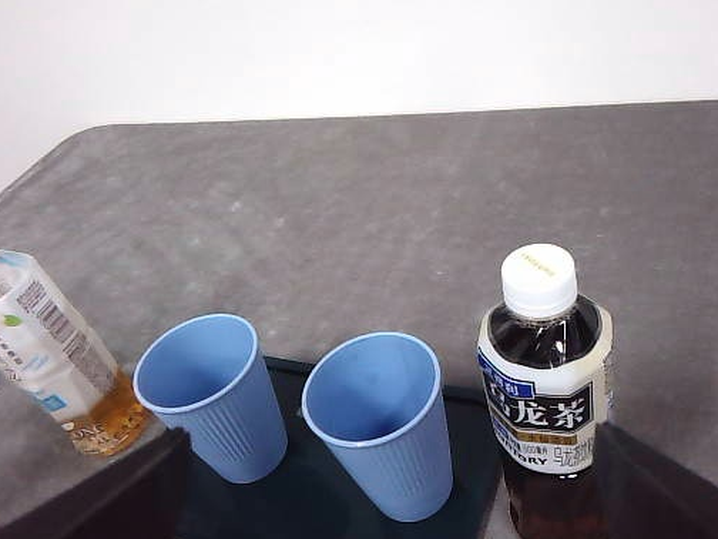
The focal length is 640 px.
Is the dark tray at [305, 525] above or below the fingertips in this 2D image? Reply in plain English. In the 2D image, the dark tray at [305, 525] is below the fingertips.
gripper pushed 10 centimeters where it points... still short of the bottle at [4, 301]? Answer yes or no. yes
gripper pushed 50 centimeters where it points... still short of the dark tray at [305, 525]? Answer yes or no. no
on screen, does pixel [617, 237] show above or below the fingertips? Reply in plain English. In the picture, pixel [617, 237] is above the fingertips.
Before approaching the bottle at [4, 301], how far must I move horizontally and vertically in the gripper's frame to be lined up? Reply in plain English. Aligning the claw with the bottle at [4, 301] in the tool frame takes 24.3 centimeters to the left and 8.1 centimeters down.
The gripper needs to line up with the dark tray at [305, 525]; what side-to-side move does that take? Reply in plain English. Lining my fingers up with the dark tray at [305, 525] takes a sideways move of 5.8 centimeters to the left.
